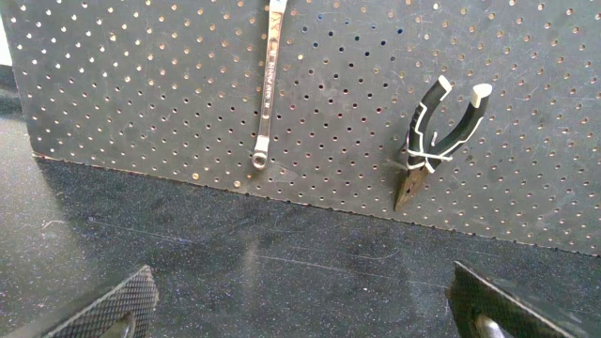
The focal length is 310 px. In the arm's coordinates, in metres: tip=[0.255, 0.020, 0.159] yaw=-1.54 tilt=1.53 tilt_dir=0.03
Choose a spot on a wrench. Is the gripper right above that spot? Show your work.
Wrench: pixel (266, 89)
Going straight down, the gripper lands: below the image
Offset right in the image ≈ -0.044 m
Offset up in the image ≈ 0.241 m
Image right, in the arm's axes = (cos(yaw), sin(yaw)) = (cos(-1.54), sin(-1.54)) = (0.031, -1.000)
Image up, in the arm's axes = (-sin(yaw), cos(yaw)) = (1.000, 0.031)
Move = offset right × image right + offset up × image up = -0.044 × (0.031, -1.000) + 0.241 × (1.000, 0.031) = (0.240, 0.051) m
Goal = tip + move = (0.255, 0.020) + (0.240, 0.051) = (0.495, 0.071) m
Length of the move = √(0.240² + 0.051²) = 0.245 m
Lined up (within 0.02 m)? 0.245 ≥ 0.02, so no
